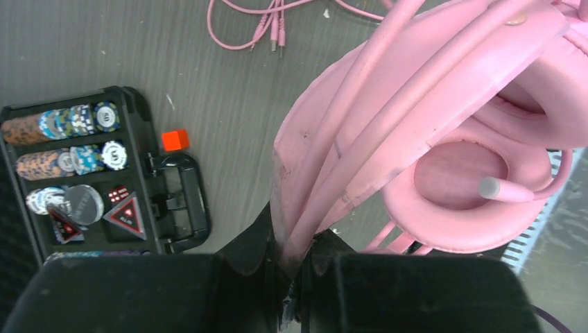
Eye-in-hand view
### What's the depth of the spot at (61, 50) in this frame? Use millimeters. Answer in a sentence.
Seen from the camera, the spot at (61, 50) lies at a depth of 440mm.

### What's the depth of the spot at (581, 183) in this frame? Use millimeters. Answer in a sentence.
Relative to the camera, the spot at (581, 183) sits at a depth of 341mm.

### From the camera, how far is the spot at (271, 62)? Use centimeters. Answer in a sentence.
The distance from the camera to the spot at (271, 62) is 38.4cm.

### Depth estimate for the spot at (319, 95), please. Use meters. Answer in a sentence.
The spot at (319, 95) has a depth from the camera of 0.102m.

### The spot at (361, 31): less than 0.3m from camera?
No

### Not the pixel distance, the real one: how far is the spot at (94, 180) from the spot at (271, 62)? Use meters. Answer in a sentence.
The vector from the spot at (94, 180) to the spot at (271, 62) has a length of 0.292m.

